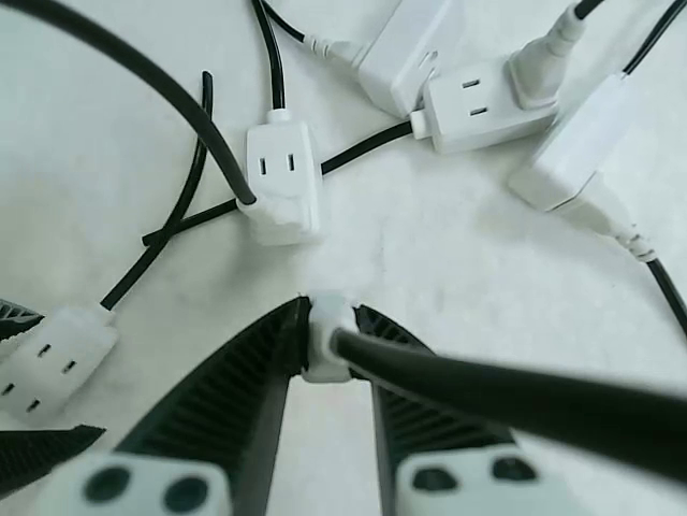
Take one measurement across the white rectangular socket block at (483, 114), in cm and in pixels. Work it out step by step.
Real size ≈ 3.3 cm
Edge pixels: (471, 66), (492, 145)
Size in pixels = √((492 - 471)² + (145 - 66)²) = 82 px
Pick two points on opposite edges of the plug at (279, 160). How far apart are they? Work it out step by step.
Real size ≈ 5.7 cm
Edge pixels: (278, 110), (281, 244)
Size in pixels = √((281 - 278)² + (244 - 110)²) = 134 px
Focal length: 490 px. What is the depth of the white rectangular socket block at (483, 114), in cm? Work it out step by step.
Depth = focal length × real size / size in pixels = 490 × 3.3 / 82 = 19.7 cm
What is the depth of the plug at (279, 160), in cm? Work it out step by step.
Depth = focal length × real size / size in pixels = 490 × 5.7 / 134 = 20.8 cm
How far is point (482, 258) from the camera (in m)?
0.204
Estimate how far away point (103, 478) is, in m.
0.073
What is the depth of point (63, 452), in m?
0.185
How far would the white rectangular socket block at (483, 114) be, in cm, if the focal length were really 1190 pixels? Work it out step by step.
Depth = focal length × real size / size in pixels = 1190 × 3.3 / 82 = 47.9 cm
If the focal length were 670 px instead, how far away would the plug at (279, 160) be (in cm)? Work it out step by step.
Depth = focal length × real size / size in pixels = 670 × 5.7 / 134 = 28.5 cm
